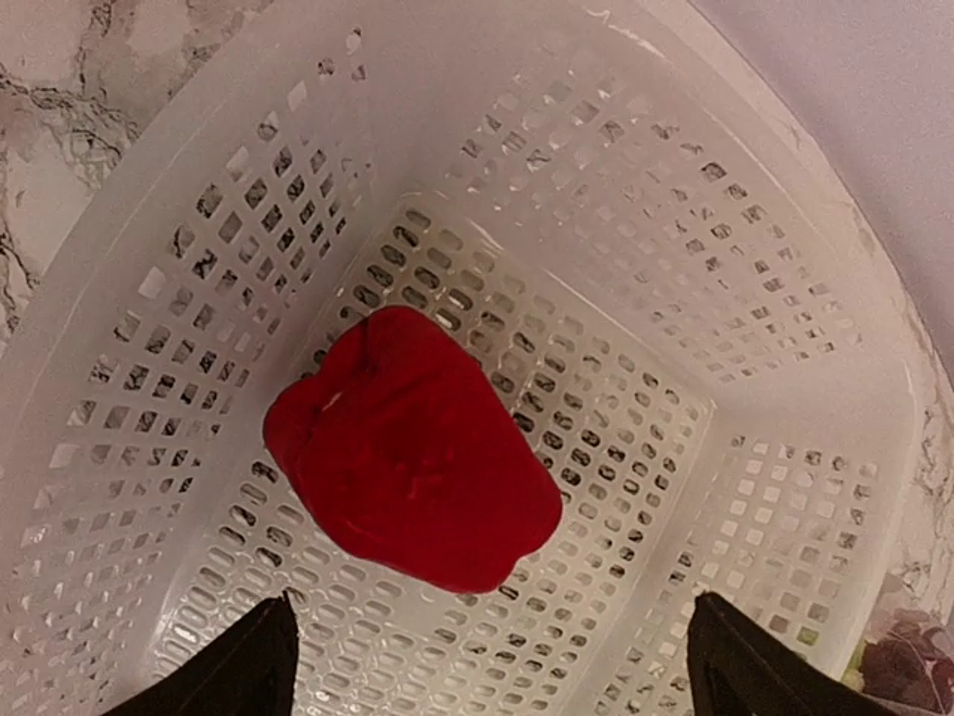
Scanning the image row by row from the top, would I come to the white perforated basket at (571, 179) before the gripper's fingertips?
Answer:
Yes.
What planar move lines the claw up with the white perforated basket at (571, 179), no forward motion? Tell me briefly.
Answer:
Correction is 2.9 cm right and 7.8 cm up.
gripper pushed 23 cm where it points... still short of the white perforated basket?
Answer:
No.
